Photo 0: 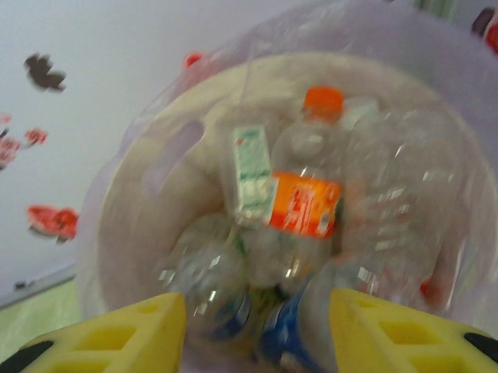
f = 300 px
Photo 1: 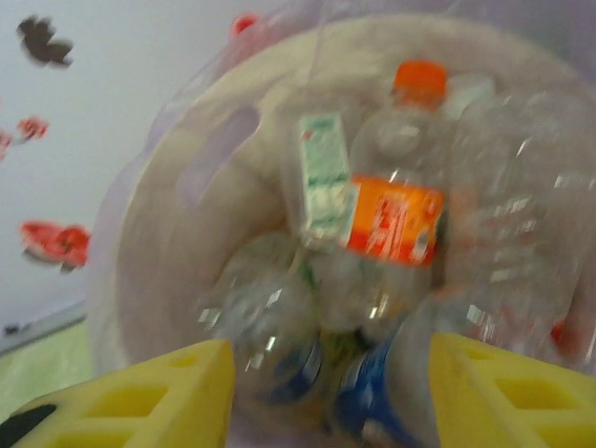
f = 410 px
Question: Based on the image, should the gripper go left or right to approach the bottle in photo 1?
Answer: right

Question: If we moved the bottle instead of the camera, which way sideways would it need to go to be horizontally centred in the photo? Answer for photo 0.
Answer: left

